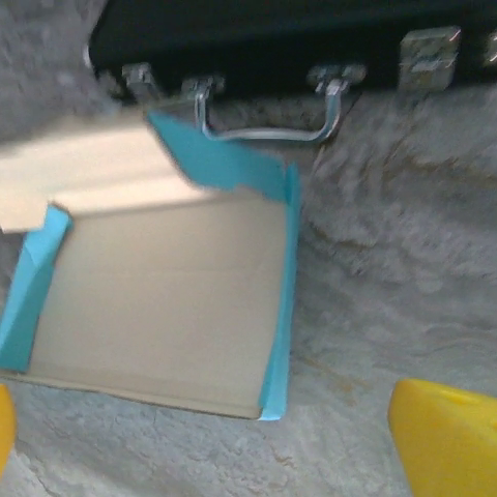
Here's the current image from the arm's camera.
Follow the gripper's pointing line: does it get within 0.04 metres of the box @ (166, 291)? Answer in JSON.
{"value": false}
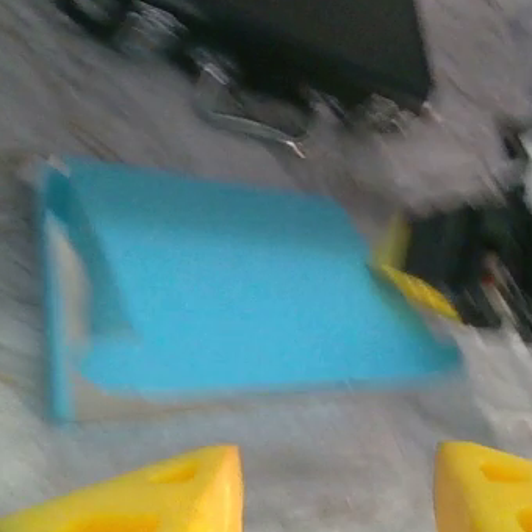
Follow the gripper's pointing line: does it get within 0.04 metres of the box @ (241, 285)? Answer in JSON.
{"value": false}
